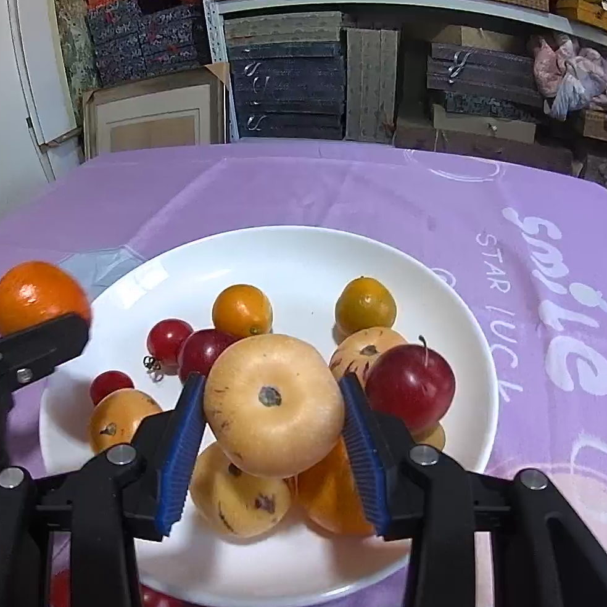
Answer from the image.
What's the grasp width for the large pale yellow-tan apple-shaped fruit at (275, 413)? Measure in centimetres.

I'd put it at 3.9 centimetres.

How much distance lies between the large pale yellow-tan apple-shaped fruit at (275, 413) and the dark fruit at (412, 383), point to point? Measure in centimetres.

They're about 6.7 centimetres apart.

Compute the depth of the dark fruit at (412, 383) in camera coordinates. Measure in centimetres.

Roughly 14.1 centimetres.

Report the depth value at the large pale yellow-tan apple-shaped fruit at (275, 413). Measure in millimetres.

Estimated at 103 millimetres.

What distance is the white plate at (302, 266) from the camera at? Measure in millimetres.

Somewhere near 287 millimetres.

